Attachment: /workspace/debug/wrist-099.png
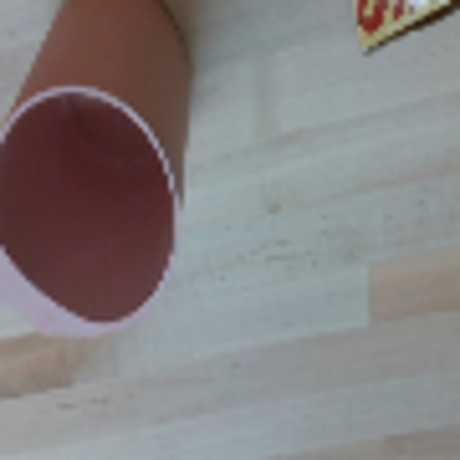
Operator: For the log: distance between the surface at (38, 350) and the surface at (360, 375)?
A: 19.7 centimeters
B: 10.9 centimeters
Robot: A
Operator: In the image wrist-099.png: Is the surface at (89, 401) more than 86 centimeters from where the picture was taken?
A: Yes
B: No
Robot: B
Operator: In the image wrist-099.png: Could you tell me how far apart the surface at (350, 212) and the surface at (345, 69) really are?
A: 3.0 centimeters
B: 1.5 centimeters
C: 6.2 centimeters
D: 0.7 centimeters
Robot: C
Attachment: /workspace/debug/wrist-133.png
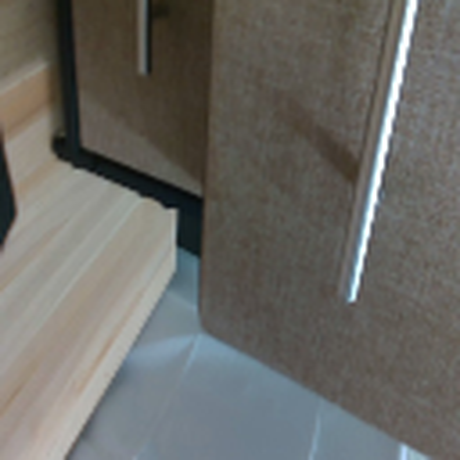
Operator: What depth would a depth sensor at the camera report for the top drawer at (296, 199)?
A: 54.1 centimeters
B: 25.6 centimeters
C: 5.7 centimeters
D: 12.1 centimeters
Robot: B
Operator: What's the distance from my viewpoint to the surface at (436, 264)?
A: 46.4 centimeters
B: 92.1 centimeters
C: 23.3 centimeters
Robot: C
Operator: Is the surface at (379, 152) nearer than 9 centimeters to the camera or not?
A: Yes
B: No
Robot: B
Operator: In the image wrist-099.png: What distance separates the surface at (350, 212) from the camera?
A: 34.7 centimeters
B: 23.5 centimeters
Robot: A
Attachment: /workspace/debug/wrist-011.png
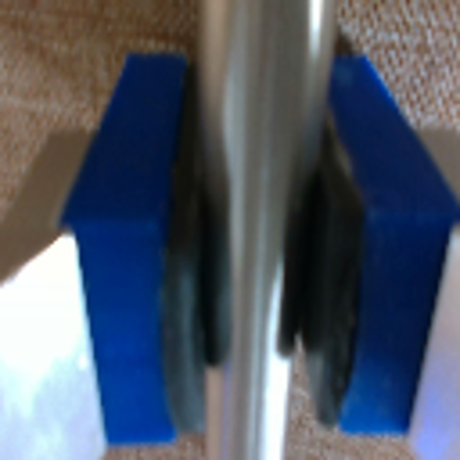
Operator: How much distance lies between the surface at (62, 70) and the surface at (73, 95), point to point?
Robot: 1.0 centimeters
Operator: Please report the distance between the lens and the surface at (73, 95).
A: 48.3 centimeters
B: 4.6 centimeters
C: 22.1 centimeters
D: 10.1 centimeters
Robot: C
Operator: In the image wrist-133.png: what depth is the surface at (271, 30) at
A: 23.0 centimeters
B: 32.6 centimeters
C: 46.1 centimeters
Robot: A
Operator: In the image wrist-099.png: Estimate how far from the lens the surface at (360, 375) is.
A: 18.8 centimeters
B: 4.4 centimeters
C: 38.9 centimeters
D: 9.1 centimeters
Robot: C
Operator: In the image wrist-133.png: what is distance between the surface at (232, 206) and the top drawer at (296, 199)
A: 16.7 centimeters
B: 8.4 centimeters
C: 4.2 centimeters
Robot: C
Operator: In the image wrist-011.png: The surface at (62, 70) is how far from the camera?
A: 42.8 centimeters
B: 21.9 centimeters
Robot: B
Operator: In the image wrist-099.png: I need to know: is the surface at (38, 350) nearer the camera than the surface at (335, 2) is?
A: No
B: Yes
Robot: A
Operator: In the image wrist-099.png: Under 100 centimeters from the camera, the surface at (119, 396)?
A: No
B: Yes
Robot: B
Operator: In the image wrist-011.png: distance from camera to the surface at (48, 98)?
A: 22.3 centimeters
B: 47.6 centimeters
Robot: A
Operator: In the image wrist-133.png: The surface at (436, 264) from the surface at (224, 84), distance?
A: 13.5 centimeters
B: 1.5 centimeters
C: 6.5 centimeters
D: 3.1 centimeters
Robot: A
